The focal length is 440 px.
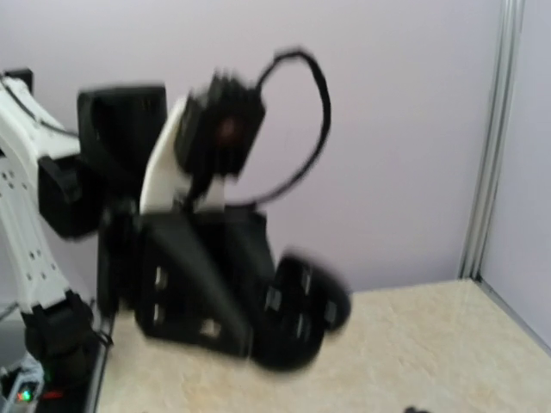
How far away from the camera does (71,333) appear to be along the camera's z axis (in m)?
0.517

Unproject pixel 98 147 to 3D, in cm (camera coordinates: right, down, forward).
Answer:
(-11.6, -4.0, 28.3)

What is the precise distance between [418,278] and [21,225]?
30.15 inches

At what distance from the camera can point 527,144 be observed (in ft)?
2.409

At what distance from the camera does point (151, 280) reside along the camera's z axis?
222 millimetres

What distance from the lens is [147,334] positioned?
22.5 cm

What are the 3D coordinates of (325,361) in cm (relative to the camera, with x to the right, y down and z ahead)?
(8.2, 23.7, 64.7)

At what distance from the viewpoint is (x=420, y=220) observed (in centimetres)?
85.9

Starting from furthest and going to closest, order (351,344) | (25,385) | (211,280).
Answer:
(351,344) > (25,385) > (211,280)

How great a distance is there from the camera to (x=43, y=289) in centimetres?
50.0

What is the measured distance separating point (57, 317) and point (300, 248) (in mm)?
459

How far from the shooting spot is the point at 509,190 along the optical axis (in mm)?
798

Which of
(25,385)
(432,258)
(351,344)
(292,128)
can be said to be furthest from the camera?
(432,258)

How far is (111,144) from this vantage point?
11.06 inches

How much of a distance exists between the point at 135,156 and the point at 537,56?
724 millimetres

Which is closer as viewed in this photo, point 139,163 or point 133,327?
point 139,163

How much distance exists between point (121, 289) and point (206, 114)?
10.4 cm

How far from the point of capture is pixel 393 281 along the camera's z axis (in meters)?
0.906

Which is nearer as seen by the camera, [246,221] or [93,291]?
[246,221]

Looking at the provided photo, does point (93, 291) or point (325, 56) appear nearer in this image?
point (325, 56)

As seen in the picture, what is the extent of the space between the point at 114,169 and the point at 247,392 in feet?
1.378

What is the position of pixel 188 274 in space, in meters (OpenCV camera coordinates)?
(-0.039, 0.032, 0.204)

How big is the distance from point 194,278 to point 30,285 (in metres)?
0.391
